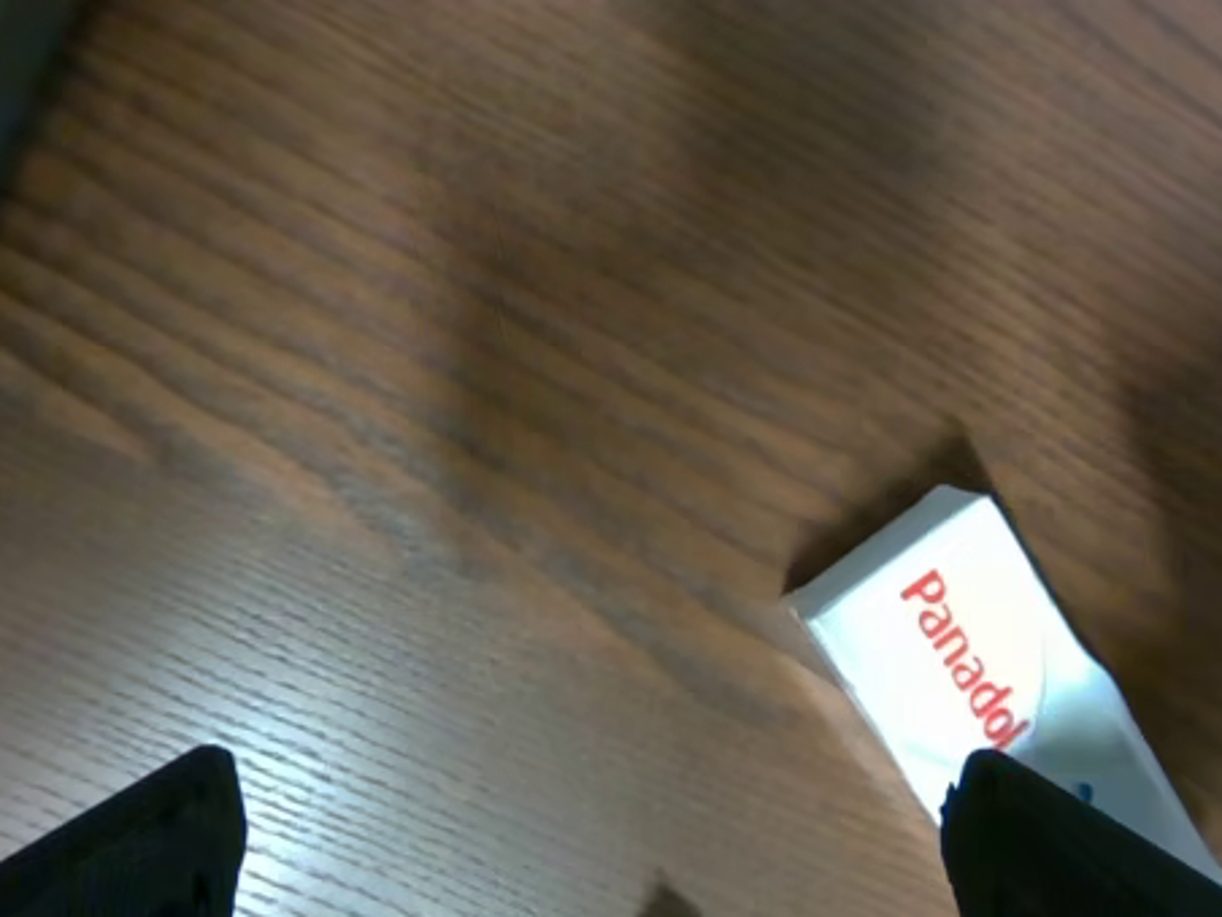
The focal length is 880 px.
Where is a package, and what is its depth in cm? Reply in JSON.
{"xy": [969, 672], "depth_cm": 19.9}
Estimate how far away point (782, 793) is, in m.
0.220
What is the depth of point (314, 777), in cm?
20.6
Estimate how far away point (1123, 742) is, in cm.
20.8
